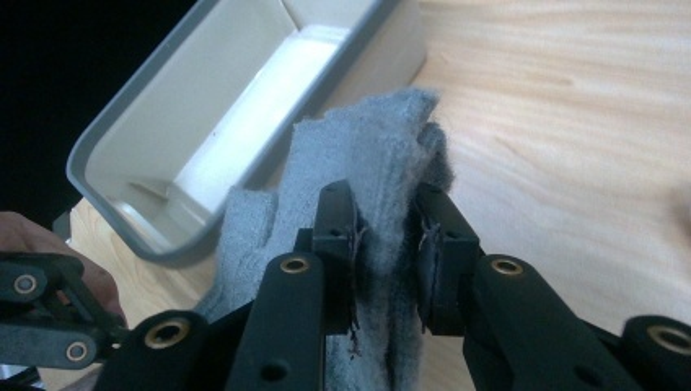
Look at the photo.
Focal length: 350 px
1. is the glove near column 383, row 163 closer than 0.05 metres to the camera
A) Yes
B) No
B
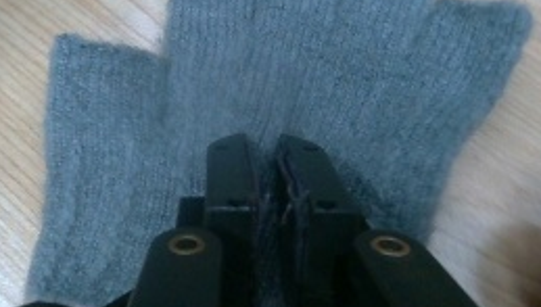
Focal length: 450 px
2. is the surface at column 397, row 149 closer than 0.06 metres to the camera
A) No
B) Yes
A
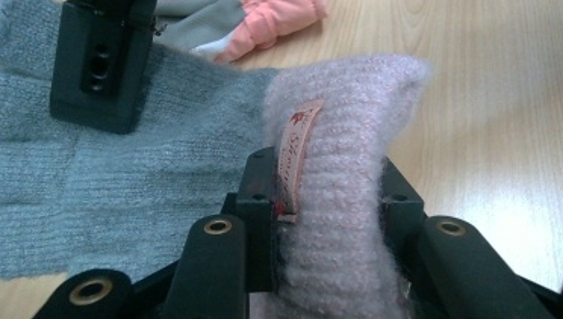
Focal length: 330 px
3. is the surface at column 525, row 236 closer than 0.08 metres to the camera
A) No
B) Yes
A
